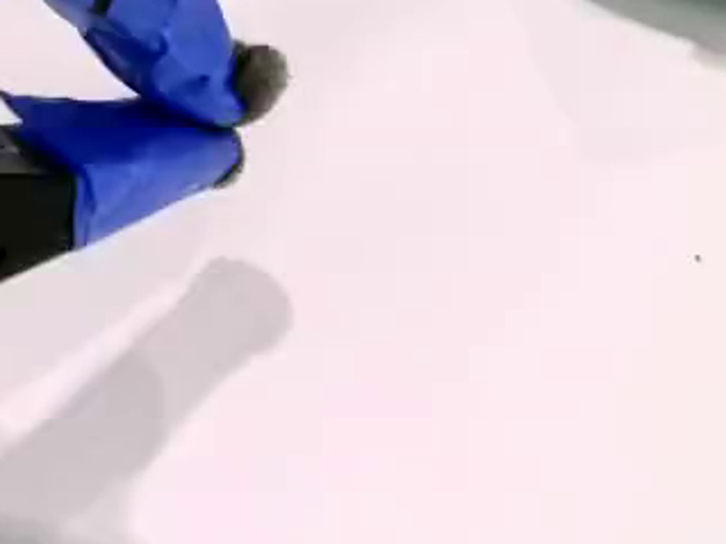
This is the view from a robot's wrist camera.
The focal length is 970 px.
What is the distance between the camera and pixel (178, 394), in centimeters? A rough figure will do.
Around 16 centimeters.
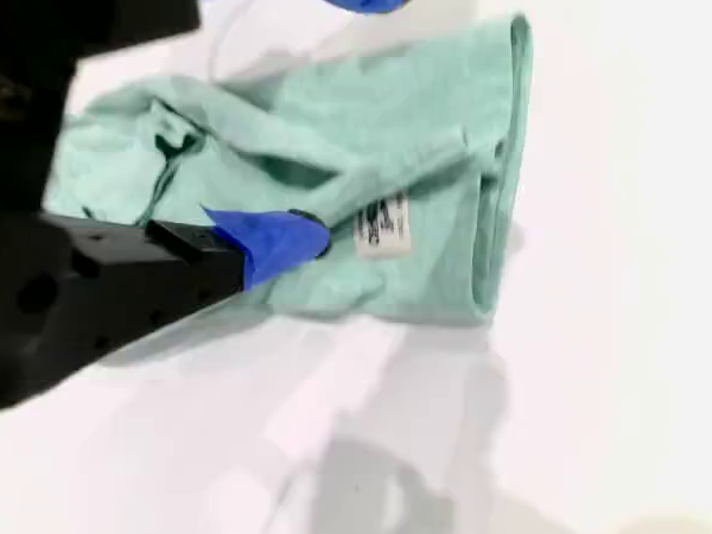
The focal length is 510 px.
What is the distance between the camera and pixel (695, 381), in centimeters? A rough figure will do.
Around 12 centimeters.
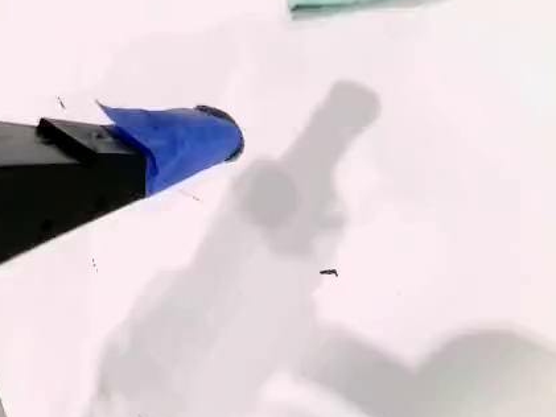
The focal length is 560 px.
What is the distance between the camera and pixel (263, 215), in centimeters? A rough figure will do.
Around 17 centimeters.
